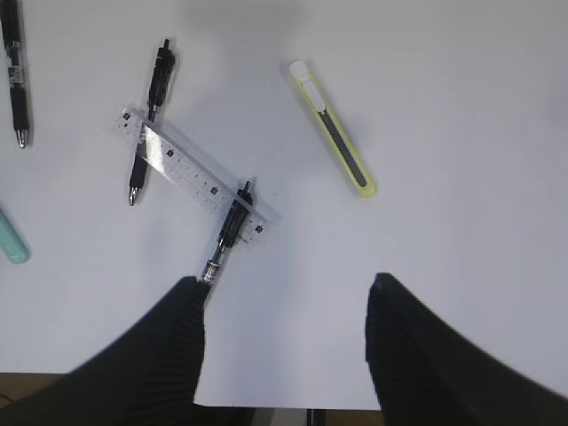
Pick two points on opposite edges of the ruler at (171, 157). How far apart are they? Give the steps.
Real span ≈ 16.0 cm
Endpoints: (120, 114), (261, 235)
Span in pixels = √((261 - 120)² + (235 - 114)²) = 186 px
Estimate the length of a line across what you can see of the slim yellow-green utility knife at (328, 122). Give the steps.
Real span ≈ 12.8 cm
Endpoints: (294, 62), (370, 196)
Span in pixels = √((370 - 294)² + (196 - 62)²) = 154 px
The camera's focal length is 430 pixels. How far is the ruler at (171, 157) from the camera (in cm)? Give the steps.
Depth = focal length × real span / span in pixels = 430 × 16.0 / 186 = 37.0 cm
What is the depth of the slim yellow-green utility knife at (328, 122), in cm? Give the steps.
Depth = focal length × real span / span in pixels = 430 × 12.8 / 154 = 35.7 cm
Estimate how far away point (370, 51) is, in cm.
36.7
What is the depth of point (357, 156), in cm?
36.1
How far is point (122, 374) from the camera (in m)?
0.073
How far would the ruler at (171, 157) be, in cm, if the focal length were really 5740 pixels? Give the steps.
Depth = focal length × real span / span in pixels = 5740 × 16.0 / 186 = 493.8 cm
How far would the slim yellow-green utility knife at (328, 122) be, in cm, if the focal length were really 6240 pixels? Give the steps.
Depth = focal length × real span / span in pixels = 6240 × 12.8 / 154 = 518.6 cm
